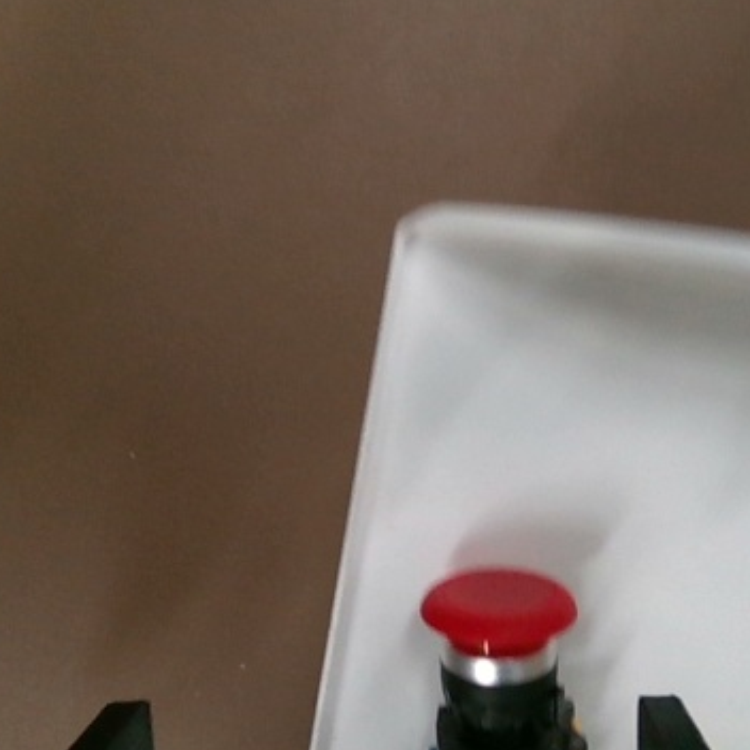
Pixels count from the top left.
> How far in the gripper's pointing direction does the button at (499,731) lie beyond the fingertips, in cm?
approx. 5.0 centimeters
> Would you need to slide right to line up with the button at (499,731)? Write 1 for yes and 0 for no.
1
